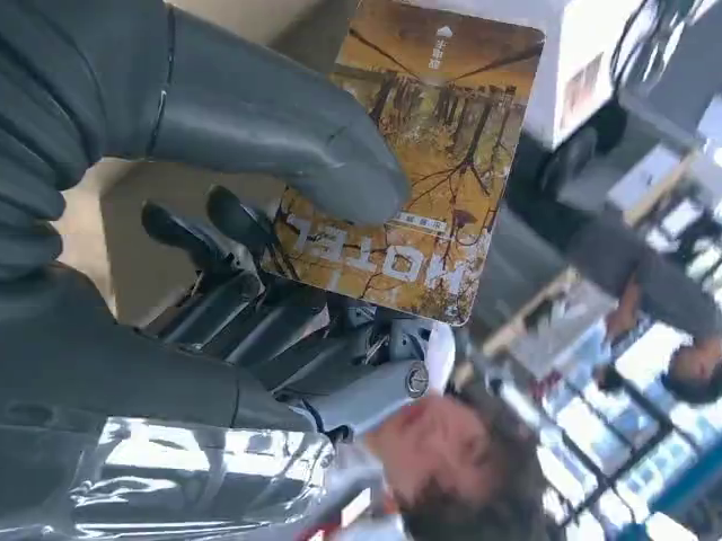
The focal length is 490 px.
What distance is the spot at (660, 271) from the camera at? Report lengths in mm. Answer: The spot at (660, 271) sits about 1901 mm away.
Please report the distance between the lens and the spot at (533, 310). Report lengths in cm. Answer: Around 277.5 cm.
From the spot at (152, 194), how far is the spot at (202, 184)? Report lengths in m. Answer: My estimate is 0.065 m.
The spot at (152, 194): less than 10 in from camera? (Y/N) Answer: N
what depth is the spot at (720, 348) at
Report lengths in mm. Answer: Close to 1809 mm.
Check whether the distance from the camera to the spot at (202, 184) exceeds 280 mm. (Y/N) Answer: Y
